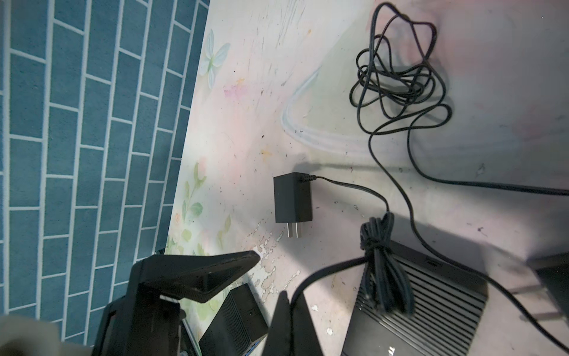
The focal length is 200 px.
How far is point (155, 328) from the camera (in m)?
0.075
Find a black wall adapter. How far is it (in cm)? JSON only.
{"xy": [293, 199], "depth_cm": 20.6}
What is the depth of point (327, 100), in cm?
21.3
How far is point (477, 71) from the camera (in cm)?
13.6
